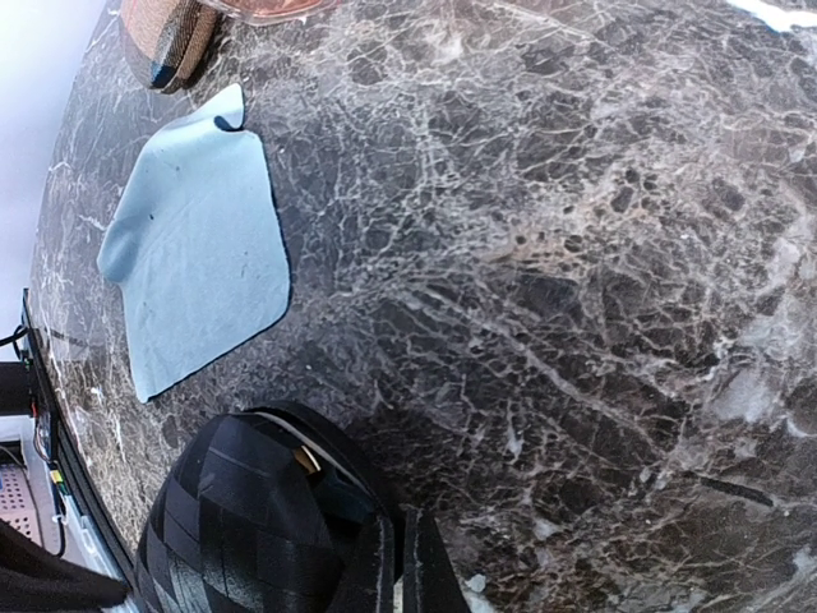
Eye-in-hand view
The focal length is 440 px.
> side-to-side offset of the light blue cloth located at x=194, y=254 from fingertips
85 millimetres left.
> Report the distance the light blue cloth located at x=194, y=254 lies ahead of the fingertips along the gripper's heading.
99 millimetres.
